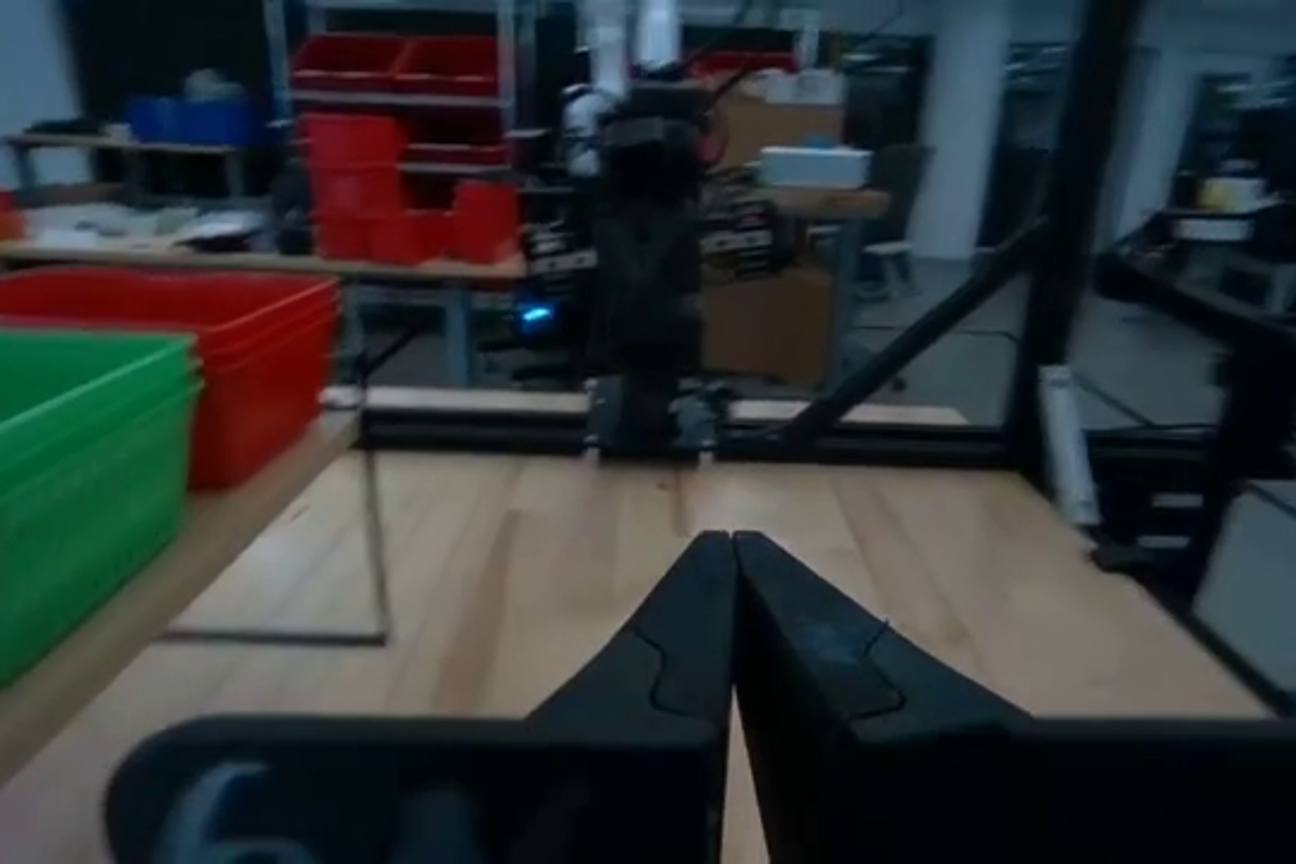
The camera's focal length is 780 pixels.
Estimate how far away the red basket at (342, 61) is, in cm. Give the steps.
Actual size ≈ 61.6 cm
Opposite edges: (294, 62), (399, 62)
Apparent size = 399 − 294 = 105 px
Distance from the camera = focal length × actual size / apparent size = 780 × 61.6 / 105 = 457.6 cm
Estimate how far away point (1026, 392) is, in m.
0.771
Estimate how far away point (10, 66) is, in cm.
441.0
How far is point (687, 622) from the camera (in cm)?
7.6
